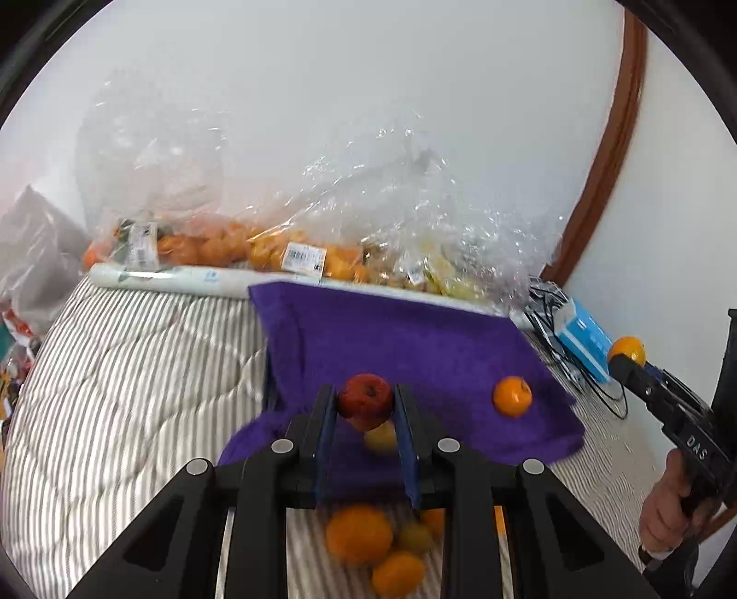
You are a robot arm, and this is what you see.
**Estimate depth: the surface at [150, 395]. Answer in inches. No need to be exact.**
7in.

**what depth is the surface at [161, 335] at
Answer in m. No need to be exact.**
0.23m.

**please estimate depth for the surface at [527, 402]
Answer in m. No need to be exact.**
0.26m.

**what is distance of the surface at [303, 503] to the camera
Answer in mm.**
64mm.

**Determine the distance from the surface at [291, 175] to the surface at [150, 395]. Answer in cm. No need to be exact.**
33cm.

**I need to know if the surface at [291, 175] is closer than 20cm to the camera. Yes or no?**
No.

